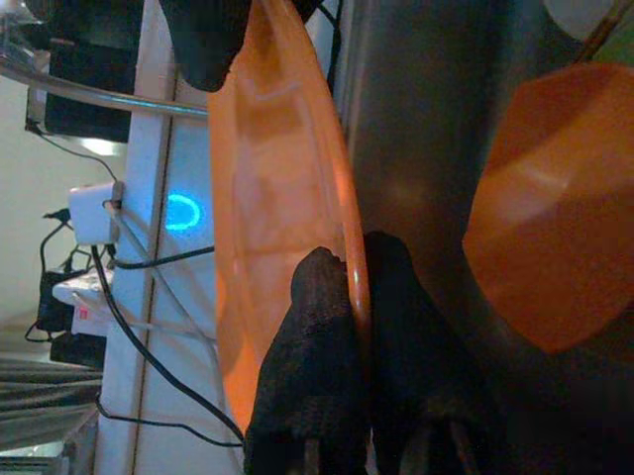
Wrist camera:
**In three-dimensional space, how far apart are the point at (335, 372) and the point at (235, 444)?**
18.4 inches

**What's the distance to the point at (335, 372) from the camera position?**
2.4 inches

**Is the point at (276, 257) in front of the point at (77, 116), as seen from the camera?**
Yes

